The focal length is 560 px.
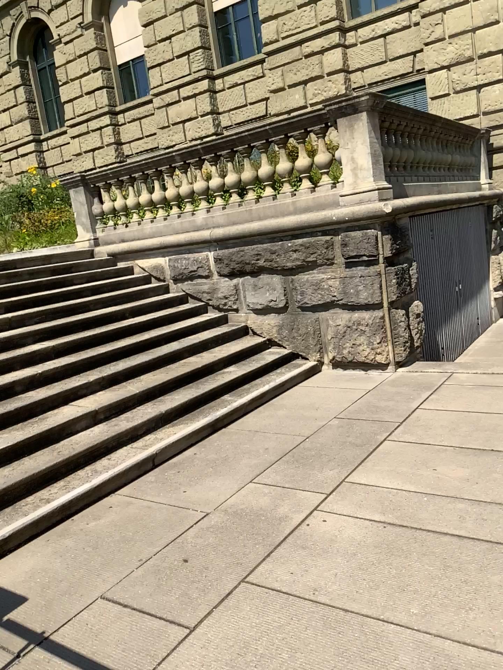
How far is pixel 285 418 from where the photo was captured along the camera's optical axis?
4977 mm

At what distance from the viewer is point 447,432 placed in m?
4.21

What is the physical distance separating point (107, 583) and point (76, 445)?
1.65 meters

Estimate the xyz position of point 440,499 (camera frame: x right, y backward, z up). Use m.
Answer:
(1.09, -3.20, -0.99)

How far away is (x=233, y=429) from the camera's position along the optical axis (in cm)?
489

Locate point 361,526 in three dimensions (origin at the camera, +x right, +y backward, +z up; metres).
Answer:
(0.60, -3.01, -1.07)

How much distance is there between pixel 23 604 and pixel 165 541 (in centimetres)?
76

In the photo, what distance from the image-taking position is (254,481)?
148 inches

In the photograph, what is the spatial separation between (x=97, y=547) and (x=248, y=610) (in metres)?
1.13

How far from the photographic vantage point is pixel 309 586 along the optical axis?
2545 millimetres

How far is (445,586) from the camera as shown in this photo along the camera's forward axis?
7.95 feet

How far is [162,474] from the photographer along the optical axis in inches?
159

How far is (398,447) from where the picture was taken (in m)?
4.02

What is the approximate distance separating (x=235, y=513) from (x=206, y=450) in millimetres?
1176

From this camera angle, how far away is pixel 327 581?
8.41 ft

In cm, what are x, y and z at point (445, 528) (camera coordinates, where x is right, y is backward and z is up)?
(101, -288, -104)
